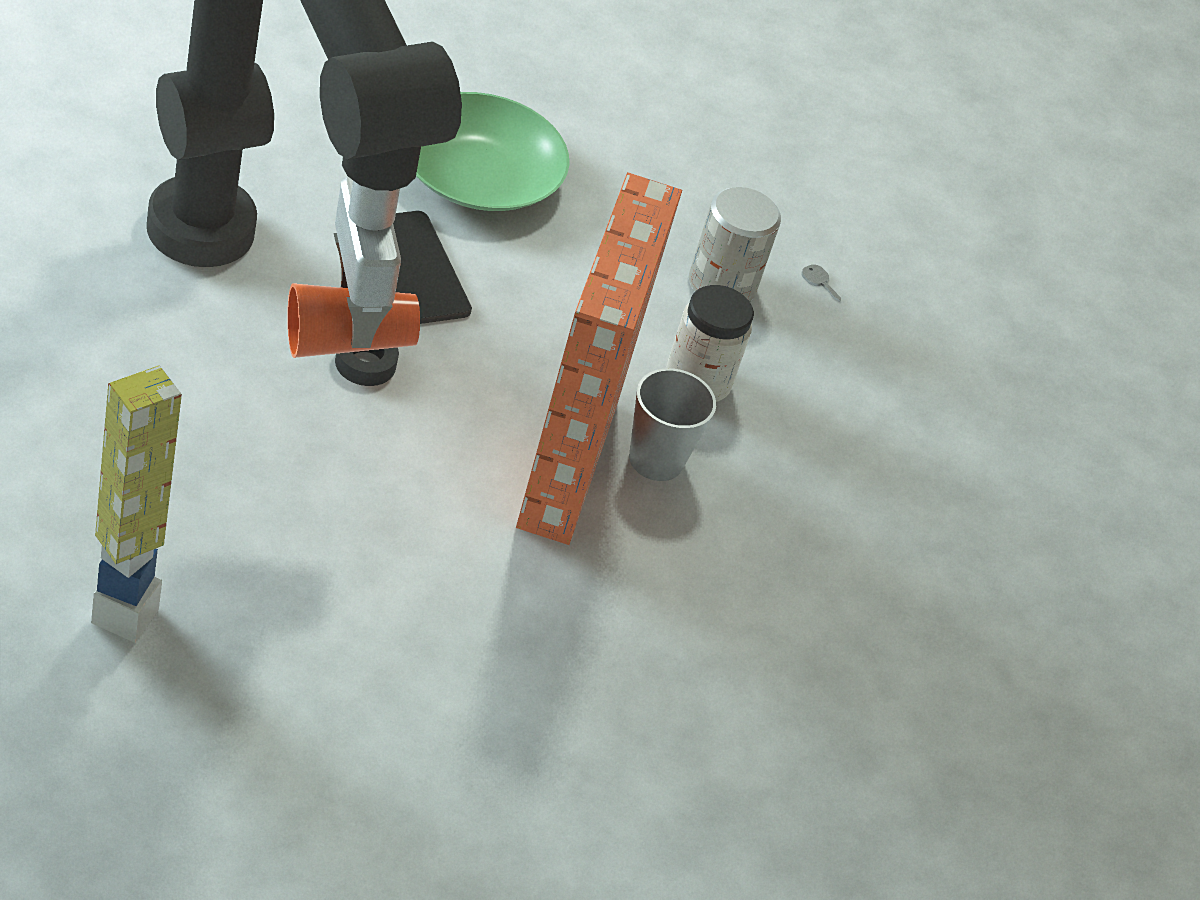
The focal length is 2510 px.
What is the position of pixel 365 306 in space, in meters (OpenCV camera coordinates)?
(-0.199, -0.122, 2.128)

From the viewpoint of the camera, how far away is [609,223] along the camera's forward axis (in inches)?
88.02

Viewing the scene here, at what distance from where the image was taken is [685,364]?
8.159 feet

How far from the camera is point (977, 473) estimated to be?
99.79 inches

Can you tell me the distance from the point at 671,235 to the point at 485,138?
23.1 centimetres

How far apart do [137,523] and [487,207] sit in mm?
663

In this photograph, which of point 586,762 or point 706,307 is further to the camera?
point 706,307

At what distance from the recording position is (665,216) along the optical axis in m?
2.26

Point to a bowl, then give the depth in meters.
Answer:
(496, 156), 2.705 meters

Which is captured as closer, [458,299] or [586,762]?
[586,762]

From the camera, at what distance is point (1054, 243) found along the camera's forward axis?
2.81m

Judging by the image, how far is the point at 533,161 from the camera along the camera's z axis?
2703mm

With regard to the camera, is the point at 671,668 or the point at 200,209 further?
the point at 200,209

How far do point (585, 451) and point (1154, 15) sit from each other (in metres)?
1.25

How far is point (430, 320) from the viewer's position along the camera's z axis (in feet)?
8.26

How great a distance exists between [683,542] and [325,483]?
0.34 meters

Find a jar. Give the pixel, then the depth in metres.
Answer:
[713, 337], 2.454 metres

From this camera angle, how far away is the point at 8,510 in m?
2.25

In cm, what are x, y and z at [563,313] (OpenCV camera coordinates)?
(-3.7, -14.0, 256.9)
